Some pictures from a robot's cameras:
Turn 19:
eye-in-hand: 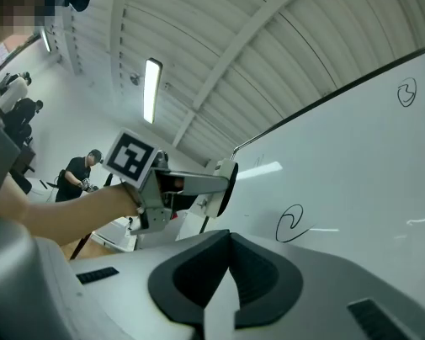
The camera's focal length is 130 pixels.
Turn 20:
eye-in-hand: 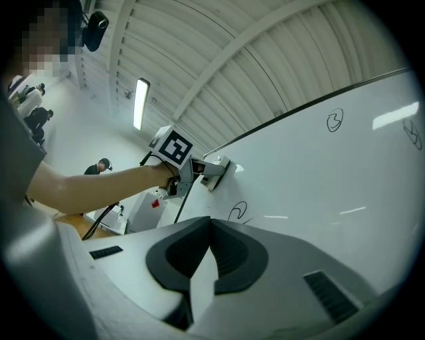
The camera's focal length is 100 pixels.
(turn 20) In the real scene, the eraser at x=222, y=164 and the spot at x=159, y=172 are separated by 17.2 cm, point to point.
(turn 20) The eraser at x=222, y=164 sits 29.6 cm from the camera.
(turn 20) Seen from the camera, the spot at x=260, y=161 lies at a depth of 22.3 cm.
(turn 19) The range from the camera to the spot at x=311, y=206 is 13.6 cm.
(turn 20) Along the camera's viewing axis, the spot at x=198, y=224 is 9.4 cm out.
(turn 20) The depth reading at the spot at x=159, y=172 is 20.1 cm.
